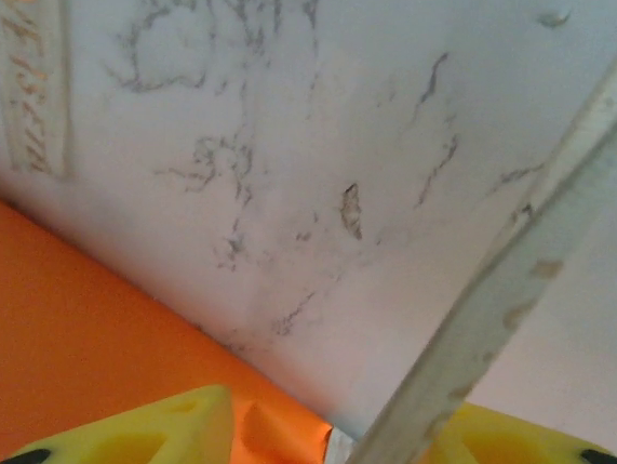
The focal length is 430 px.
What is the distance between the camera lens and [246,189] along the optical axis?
103 mm

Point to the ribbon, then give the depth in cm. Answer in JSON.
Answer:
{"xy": [541, 252], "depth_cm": 6.8}

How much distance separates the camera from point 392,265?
9.7 cm

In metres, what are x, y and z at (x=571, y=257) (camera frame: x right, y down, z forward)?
(0.047, 0.005, 0.075)

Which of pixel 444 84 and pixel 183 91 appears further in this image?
pixel 183 91

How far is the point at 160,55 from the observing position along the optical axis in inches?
3.53

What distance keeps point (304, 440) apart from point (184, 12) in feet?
0.43

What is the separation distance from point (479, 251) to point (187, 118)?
7.0cm

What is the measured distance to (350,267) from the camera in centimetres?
10.4

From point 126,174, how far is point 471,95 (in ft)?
0.31

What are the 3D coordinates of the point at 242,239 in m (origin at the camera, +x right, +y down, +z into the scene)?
(-0.018, 0.002, 0.116)

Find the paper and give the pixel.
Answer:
(55, 306)

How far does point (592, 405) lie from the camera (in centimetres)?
9.6

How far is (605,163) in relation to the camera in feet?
0.20

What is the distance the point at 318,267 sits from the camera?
10.9 cm

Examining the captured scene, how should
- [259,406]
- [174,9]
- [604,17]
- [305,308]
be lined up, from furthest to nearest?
[259,406]
[305,308]
[174,9]
[604,17]

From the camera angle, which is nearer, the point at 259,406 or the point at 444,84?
the point at 444,84

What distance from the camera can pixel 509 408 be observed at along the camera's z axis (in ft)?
0.36
